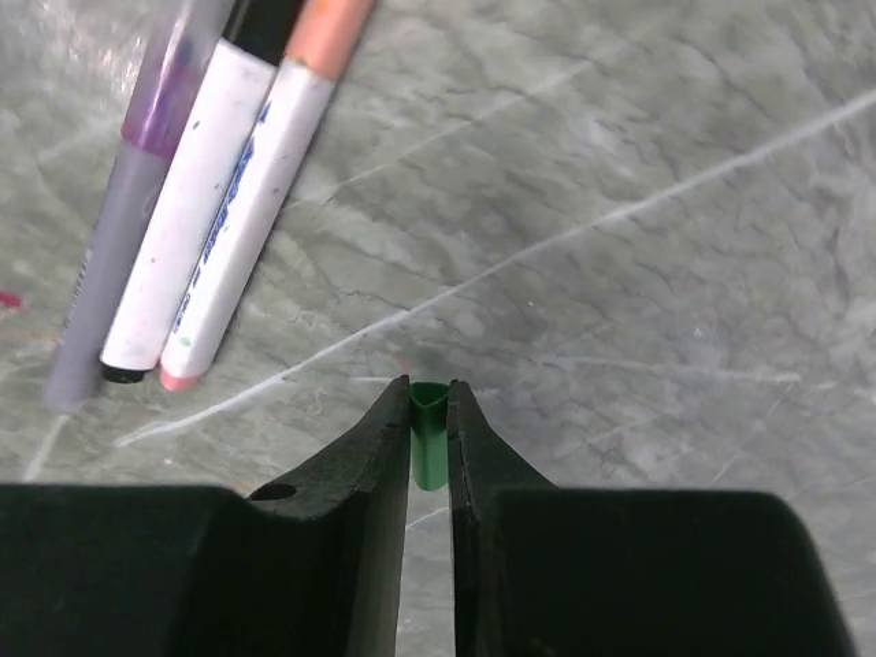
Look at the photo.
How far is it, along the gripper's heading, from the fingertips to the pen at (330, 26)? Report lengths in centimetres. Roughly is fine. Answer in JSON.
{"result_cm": 4}
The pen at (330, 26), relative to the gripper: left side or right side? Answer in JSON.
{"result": "left"}
